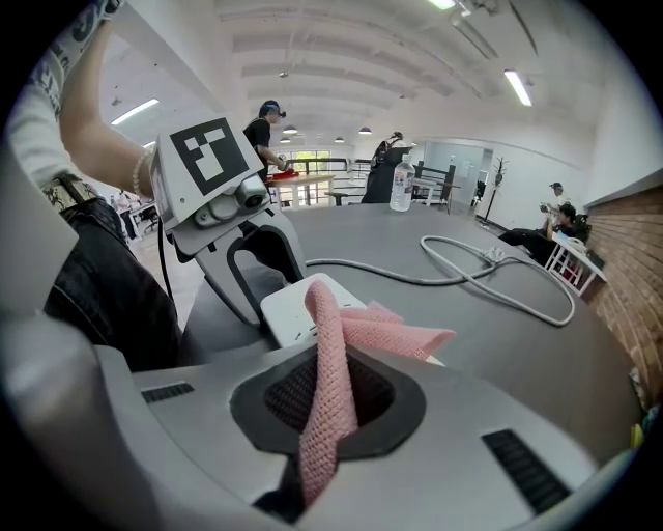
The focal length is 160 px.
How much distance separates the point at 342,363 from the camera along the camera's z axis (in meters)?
0.076

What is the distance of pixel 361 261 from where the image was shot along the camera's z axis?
0.268m

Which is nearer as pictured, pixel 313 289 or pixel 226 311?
pixel 313 289

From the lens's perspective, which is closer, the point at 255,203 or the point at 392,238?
the point at 255,203

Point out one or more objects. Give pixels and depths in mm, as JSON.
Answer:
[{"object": "pink cloth", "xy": [334, 343], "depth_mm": 85}]

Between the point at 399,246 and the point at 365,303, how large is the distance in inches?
7.28

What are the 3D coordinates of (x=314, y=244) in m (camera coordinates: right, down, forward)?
(-0.041, -0.041, 0.322)

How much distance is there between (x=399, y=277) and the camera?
0.747ft

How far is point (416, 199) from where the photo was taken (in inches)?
159.15

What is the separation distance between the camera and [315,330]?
0.129 meters

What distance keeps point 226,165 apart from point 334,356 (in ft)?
0.520

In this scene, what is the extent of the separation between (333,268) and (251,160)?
185 millimetres

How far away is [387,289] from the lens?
0.211m

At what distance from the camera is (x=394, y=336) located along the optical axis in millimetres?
107

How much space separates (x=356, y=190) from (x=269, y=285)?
3506mm

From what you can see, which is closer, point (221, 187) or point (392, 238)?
point (221, 187)

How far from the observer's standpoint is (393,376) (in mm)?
60

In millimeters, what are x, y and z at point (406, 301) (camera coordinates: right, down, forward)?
(96, 50, 193)
